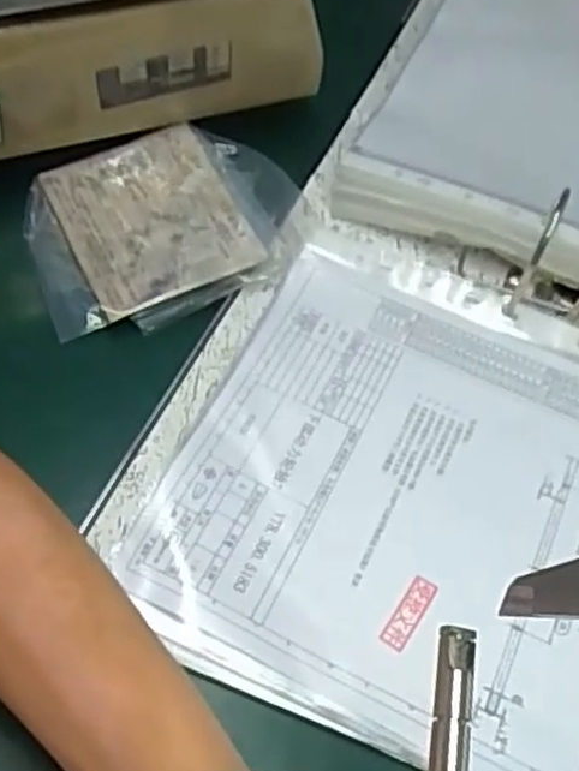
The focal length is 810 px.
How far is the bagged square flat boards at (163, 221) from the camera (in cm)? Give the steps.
Opposite edges: (37, 276), (295, 185)
True size ≈ 14.8 cm
Apparent size = √((295 − 37)² + (276 − 185)²) = 274 px
Distance = focal length × true size / apparent size = 810 × 14.8 / 274 = 43.8 cm
